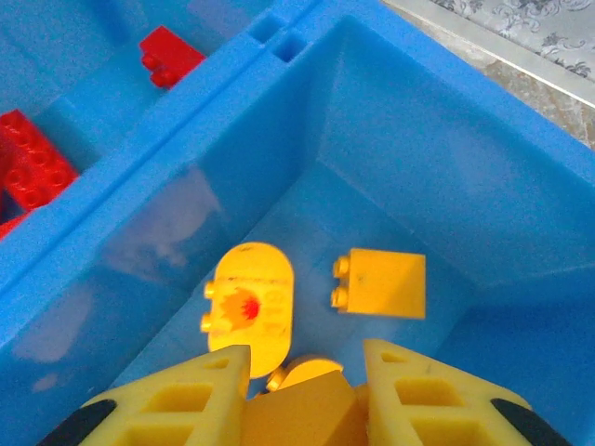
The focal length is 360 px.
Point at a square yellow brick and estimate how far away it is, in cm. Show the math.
Position in the image: (381, 283)
Edges: (338, 279), (425, 287)
Size in pixels = sqrt((425 - 338)**2 + (287 - 279)**2) = 87 px
True size ~ 4.3 cm
Distance from the camera = focal length * true size / size in pixels = 360 * 4.3 / 87 = 17.8 cm
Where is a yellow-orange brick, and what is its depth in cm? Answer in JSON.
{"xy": [297, 413], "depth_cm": 7.8}
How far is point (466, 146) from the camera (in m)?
0.136
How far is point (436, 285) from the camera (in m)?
0.208
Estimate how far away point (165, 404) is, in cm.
7.0
